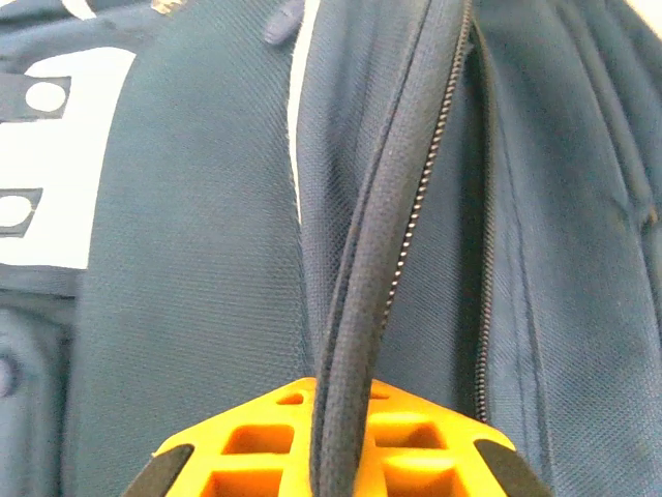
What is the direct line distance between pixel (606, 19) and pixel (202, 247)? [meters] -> 0.144 meters
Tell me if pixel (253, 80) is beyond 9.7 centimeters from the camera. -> Yes.
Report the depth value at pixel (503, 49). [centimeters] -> The camera is 12.7 centimeters from pixel (503, 49).
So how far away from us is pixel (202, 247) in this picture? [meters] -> I'd say 0.134 meters.
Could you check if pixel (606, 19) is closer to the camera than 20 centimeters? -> Yes.
